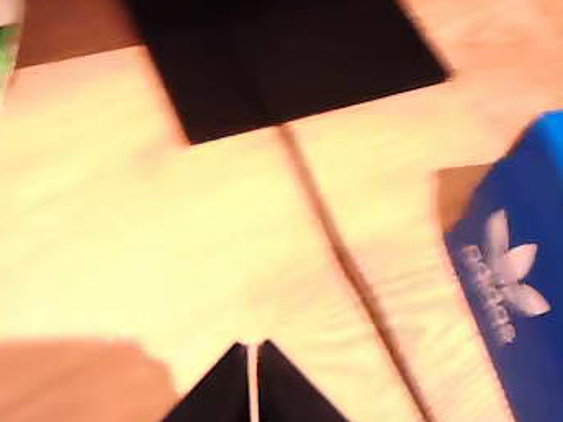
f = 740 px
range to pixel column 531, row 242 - 33.8 centimetres
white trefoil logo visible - Yes
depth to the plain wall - Not in the image
